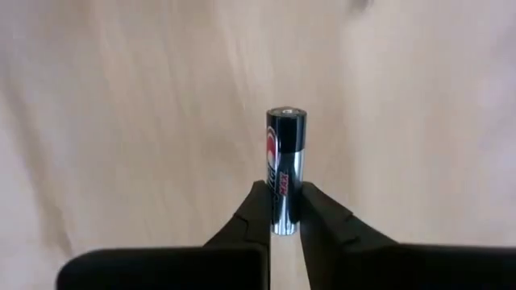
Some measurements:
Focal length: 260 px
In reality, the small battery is 1.3 centimeters wide.
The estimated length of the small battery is 4.9 centimeters.
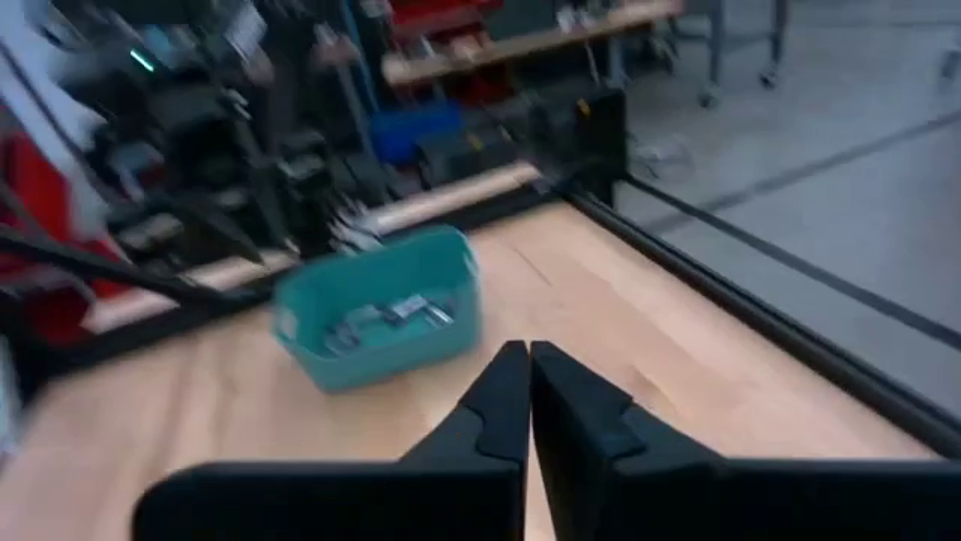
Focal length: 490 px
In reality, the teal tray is 18.9 centimeters wide.
